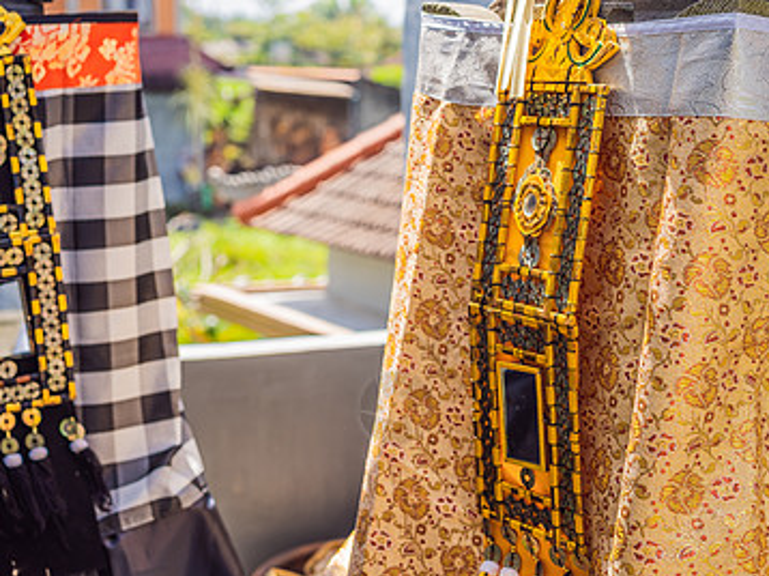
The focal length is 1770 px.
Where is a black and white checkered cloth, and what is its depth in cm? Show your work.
Position in the image: (121, 301)
Edge pixels: (91, 91), (151, 516)
Size in the image = √((151 - 91)² + (516 - 91)²) = 429 px
Physical size ≈ 60.0 cm
Depth = focal length · physical size / size in the image = 1770 · 60.0 / 429 = 247.6 cm
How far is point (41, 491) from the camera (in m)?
2.432
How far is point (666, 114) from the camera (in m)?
2.272
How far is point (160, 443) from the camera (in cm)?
248.6
